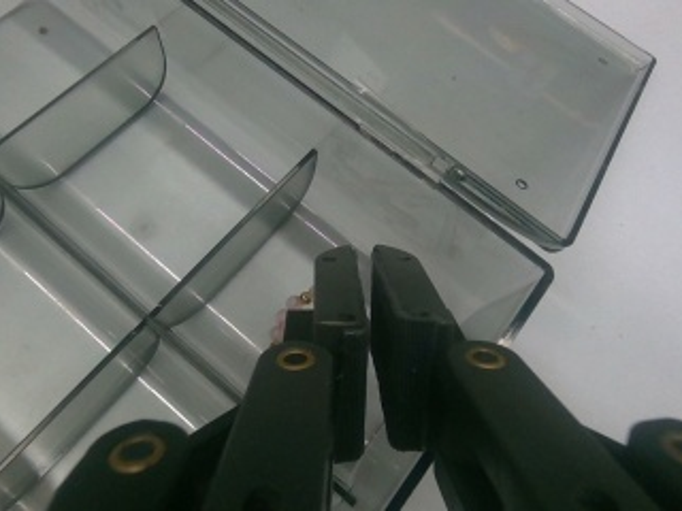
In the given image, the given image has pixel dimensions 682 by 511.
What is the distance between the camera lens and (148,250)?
0.128 metres

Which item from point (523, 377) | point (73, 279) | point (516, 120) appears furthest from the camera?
point (516, 120)

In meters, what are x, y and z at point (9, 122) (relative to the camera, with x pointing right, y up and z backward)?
(-0.102, 0.041, -0.136)

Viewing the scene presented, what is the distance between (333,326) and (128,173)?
97 mm

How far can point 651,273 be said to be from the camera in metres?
0.155

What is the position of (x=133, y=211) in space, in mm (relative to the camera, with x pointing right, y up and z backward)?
(-61, 13, -132)

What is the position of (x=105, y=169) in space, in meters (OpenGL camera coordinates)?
(-0.071, 0.026, -0.135)

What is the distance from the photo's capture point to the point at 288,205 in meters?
0.130

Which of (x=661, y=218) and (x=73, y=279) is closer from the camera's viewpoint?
(x=73, y=279)

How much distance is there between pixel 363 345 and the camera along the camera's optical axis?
0.072m

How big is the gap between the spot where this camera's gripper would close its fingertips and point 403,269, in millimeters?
29

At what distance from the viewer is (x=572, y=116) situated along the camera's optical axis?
0.554ft

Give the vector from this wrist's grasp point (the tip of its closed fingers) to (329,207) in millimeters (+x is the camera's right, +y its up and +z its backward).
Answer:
(-6, 21, -27)

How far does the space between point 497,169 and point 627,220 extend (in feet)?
0.155

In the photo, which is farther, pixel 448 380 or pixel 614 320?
pixel 614 320

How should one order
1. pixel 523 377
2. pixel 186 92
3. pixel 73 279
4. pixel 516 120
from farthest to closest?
pixel 516 120
pixel 186 92
pixel 73 279
pixel 523 377

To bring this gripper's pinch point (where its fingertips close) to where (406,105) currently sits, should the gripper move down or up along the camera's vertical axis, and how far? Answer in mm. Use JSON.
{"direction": "up", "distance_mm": 58}

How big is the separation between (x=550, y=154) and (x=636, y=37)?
7.3 centimetres

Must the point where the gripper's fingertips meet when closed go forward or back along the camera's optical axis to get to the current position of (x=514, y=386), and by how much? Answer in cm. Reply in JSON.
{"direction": "back", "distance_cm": 5.2}

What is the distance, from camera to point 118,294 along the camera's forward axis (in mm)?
123

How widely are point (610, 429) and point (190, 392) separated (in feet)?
0.388

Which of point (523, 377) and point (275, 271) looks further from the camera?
point (275, 271)

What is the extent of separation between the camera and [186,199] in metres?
0.136

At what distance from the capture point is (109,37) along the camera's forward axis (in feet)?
0.493

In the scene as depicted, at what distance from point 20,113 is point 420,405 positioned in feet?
0.478

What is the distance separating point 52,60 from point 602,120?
190 mm

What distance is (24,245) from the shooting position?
12.4cm
